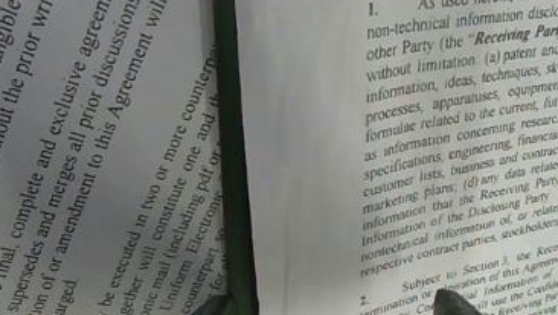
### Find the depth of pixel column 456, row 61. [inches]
Estimated at 5.6 inches.

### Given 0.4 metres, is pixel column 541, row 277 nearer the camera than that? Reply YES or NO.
YES

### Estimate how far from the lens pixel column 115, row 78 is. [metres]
0.123 metres, roughly.

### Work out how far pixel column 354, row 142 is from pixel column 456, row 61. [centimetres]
Around 2.9 centimetres, point to point.

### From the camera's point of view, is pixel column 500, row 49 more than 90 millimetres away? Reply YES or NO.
YES

